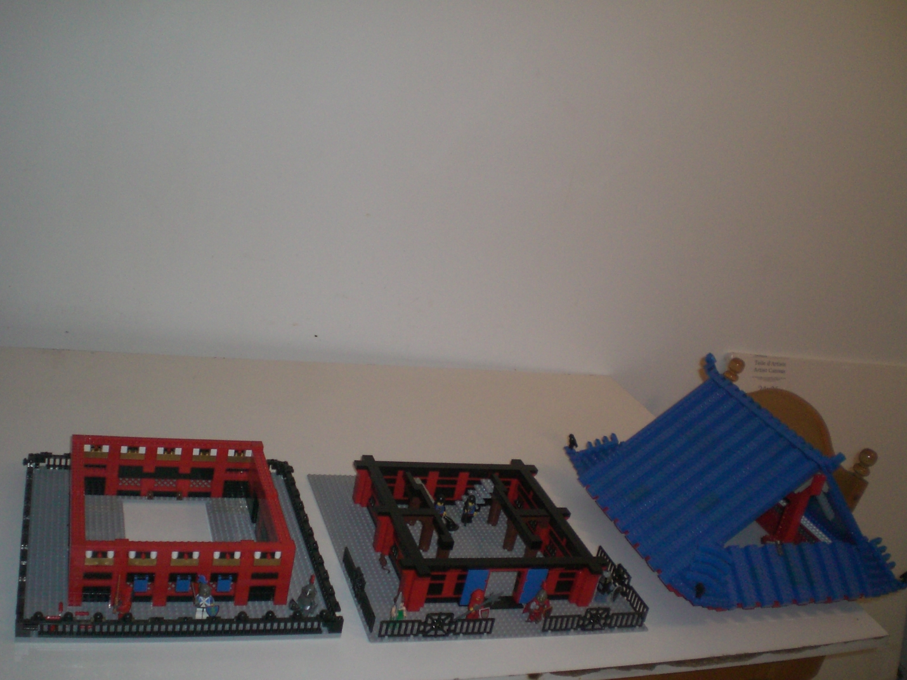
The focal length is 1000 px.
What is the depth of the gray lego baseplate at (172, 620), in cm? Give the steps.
Opposite edges: (20, 545), (317, 545)
True size ≈ 37.3 cm
Apparent size = 317 − 20 = 297 px
Distance = focal length × true size / apparent size = 1000 × 37.3 / 297 = 125.6 cm
